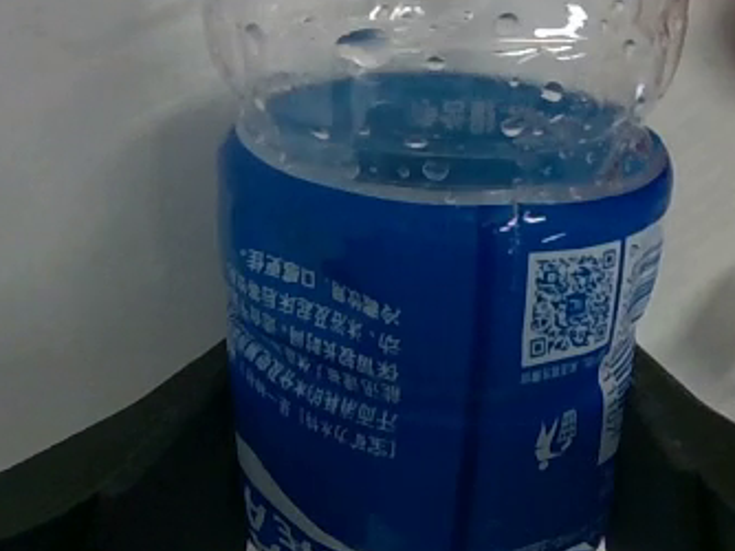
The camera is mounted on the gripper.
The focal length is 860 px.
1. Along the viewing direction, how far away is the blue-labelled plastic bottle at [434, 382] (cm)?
9.7
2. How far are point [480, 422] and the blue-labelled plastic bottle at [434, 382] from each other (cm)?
0.7
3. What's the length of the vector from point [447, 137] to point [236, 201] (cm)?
2.6
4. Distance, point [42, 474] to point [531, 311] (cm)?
5.3
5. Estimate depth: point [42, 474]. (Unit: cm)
9.1
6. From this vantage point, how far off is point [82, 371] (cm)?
14.8
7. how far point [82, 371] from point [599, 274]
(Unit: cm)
9.1
